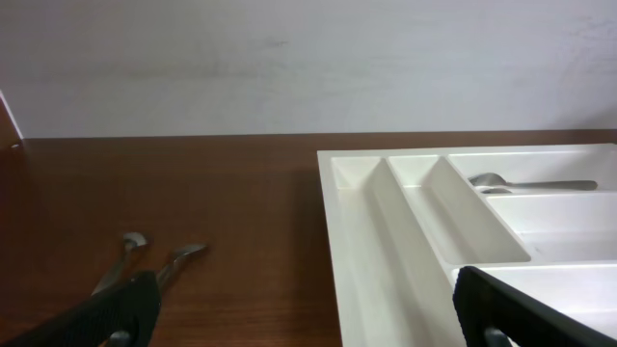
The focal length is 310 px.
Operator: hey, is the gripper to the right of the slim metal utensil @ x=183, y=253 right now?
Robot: Yes.
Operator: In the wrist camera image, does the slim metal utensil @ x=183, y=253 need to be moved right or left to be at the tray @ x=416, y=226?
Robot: Right.
